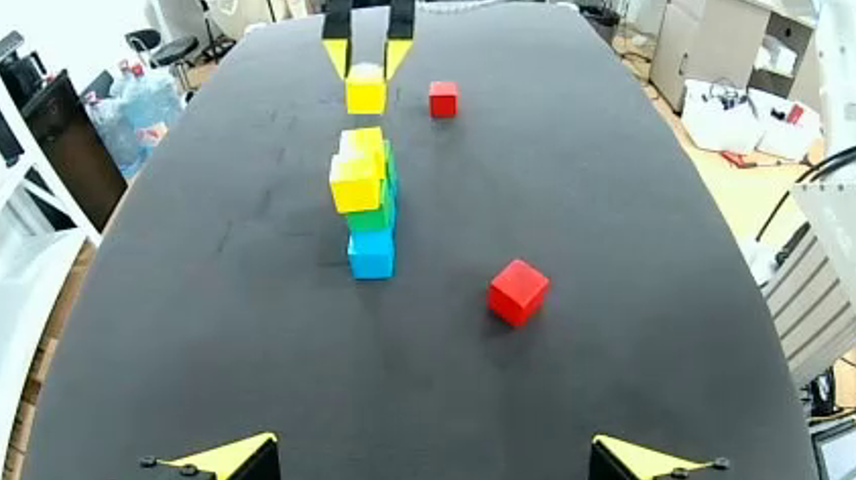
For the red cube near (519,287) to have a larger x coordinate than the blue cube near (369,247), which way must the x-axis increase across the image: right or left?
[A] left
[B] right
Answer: B
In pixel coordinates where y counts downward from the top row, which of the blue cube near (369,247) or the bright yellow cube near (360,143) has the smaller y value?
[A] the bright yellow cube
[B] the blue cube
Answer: A
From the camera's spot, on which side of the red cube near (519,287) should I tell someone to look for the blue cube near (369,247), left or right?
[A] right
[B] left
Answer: B
